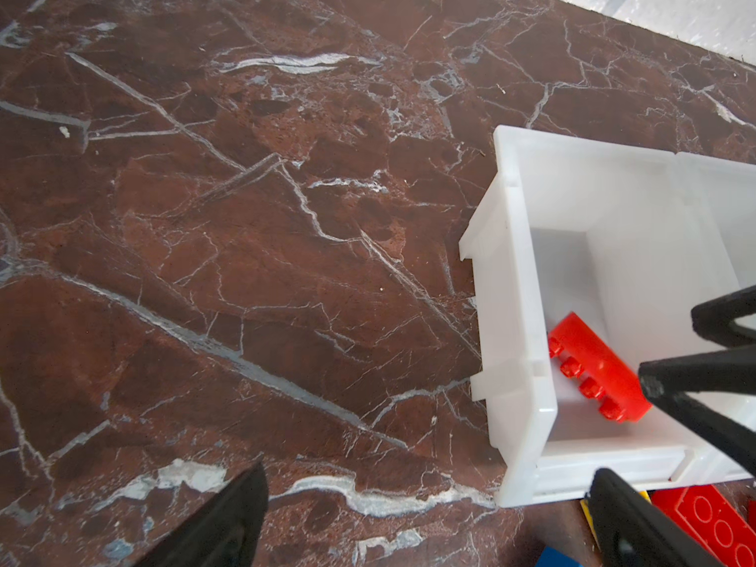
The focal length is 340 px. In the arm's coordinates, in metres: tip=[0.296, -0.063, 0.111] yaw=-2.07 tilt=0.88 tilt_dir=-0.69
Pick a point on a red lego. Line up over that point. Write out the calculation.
Red lego: pixel (596, 367)
Where the gripper would land: (382, 469)
Error right in the image ≈ 0.118 m
Error up in the image ≈ 0.049 m
Image right, in the arm's axes = (cos(yaw), sin(yaw)) = (cos(-2.07), sin(-2.07)) = (-0.479, -0.878)
Image up, in the arm's axes = (-sin(yaw), cos(yaw)) = (0.878, -0.479)
Move = error right · image right + error up · image up = 0.118 · (-0.479, -0.878) + 0.049 · (0.878, -0.479) = (-0.013, -0.127) m
Goal = tip + move = (0.296, -0.063) + (-0.013, -0.127) = (0.283, -0.190) m
Length of the move = √((-0.013)² + (-0.127)²) = 0.128 m
Already lined up (within 0.02 m)? 0.128 ≥ 0.02, so no
